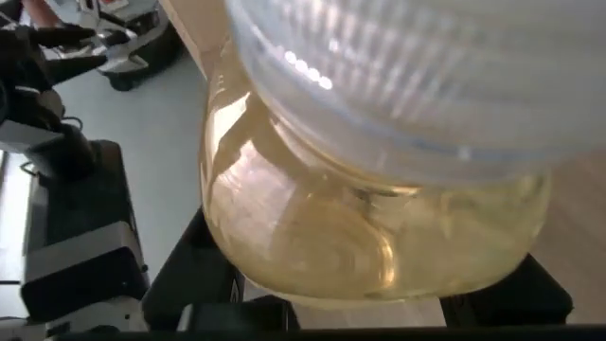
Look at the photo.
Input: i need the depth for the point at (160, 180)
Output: 1.70 meters
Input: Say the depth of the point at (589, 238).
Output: 0.37 meters
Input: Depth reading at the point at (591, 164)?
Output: 0.42 meters
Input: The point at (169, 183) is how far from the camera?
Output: 1.67 meters
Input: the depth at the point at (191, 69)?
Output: 2.08 meters
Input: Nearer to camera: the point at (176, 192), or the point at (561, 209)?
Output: the point at (561, 209)
